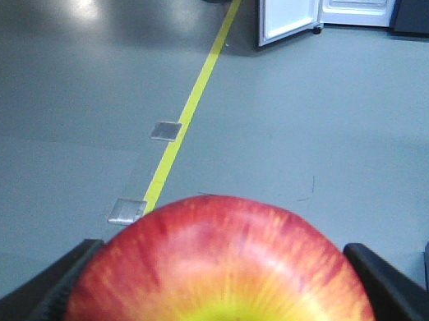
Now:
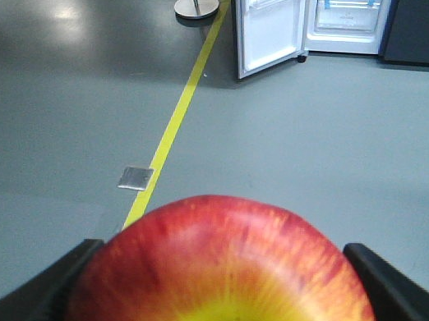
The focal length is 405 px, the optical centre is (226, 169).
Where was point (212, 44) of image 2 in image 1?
[232, 18]
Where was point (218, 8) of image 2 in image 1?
out of view
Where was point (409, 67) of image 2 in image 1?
[417, 39]
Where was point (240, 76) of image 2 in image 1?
[260, 44]
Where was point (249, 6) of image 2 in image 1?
out of view
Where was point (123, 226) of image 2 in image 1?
[156, 170]
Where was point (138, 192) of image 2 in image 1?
[169, 142]
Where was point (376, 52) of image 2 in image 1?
[387, 24]
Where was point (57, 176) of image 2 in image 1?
[94, 129]
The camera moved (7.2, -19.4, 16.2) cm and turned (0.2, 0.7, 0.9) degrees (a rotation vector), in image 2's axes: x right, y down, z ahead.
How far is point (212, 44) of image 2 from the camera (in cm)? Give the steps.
In image 1: (232, 18)
Lens distortion: small
Without the rotation = (232, 18) rotated by (-0.2, -0.7, -0.9) degrees = (225, 20)
Shift in y = 20 - 44 = -24 px
Pixels from centre = 20 - 169 = -149 px
Depth = (focal length · move down - pixels from centre · move ahead) / shift = (405 · (-19.4) - (-149) · 16.2) / (-24) = (-7857 - (-2413.8)) / (-24) = -5443.2 / (-24) = 226.8 cm
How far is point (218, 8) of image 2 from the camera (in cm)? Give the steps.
In image 1: out of view, so can't triangulate
Estimated depth ≈ 248.1 cm
